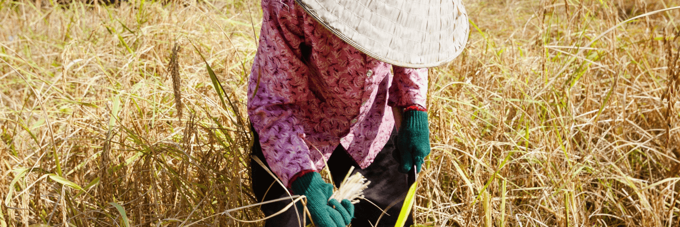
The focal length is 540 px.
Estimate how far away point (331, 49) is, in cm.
128.3
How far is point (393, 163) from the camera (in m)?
1.65
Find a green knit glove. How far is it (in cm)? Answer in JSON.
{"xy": [412, 141], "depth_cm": 151.9}
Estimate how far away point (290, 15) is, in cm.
119.0
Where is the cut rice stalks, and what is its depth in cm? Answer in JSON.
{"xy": [351, 187], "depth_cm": 124.0}
